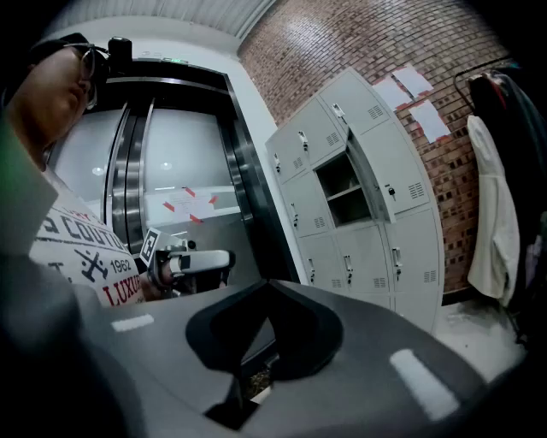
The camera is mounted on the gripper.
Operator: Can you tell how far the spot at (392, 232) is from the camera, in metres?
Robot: 0.524 m
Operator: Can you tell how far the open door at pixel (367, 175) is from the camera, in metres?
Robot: 0.493 m
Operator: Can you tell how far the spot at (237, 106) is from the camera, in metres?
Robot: 1.093 m
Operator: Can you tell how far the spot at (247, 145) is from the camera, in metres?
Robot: 1.010 m
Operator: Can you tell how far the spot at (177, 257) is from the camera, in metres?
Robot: 0.166 m
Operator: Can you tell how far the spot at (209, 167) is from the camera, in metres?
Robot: 0.995 m
